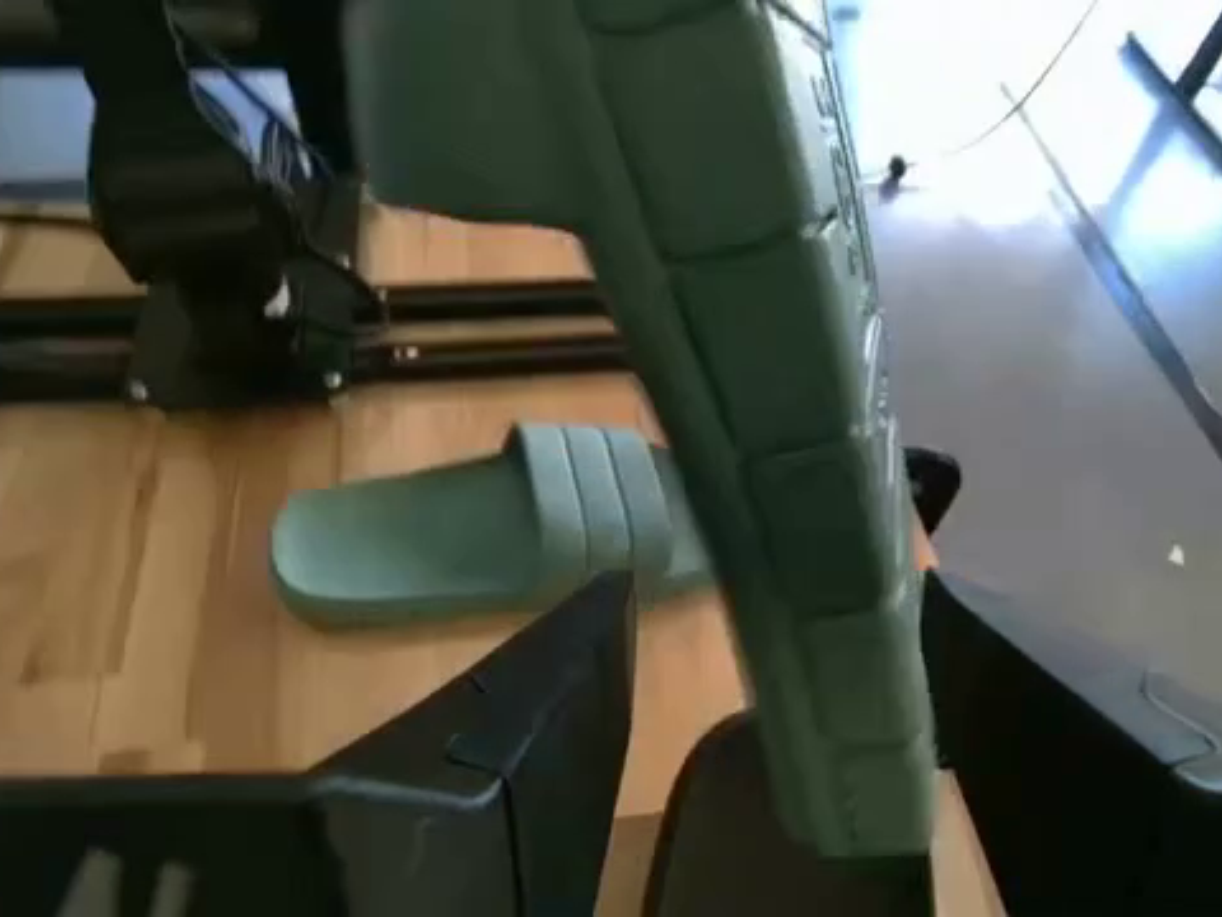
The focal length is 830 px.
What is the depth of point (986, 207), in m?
2.48
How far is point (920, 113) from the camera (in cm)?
277.7
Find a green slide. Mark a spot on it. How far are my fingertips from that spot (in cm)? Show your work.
Where the fingertips would meet: pixel (791, 603), depth: about 10.9 cm
Green slide: pixel (477, 536), depth: about 46.8 cm
Ahead = object depth - fingertip depth = 46.8 - 10.9 = 35.9 cm
Right of the fingertips: about -14.3 cm
Down from the fingertips: about 2.3 cm
Straight-line distance = sqrt(ahead^2 + right^2 + down^2) = sqrt(35.9^2 + (-14.3)^2 + 2.3^2) = 38.7 cm
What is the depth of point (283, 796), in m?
0.03
